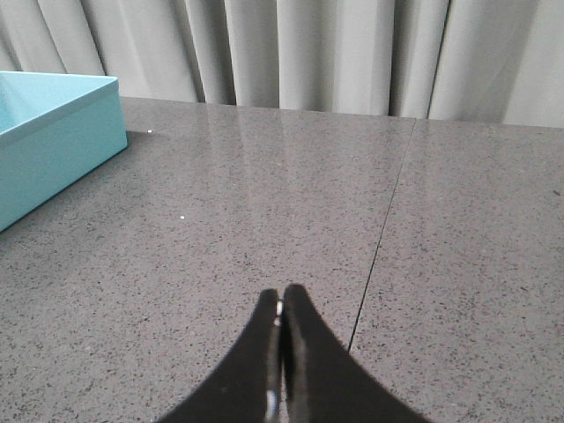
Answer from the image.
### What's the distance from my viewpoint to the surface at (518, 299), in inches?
around 13.8 in

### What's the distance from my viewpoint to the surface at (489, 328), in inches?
around 13.0 in

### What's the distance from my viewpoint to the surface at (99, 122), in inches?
around 22.9 in

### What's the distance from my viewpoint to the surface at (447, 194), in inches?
around 19.2 in

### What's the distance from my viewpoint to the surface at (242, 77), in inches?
around 30.0 in

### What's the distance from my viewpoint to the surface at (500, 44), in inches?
around 23.9 in

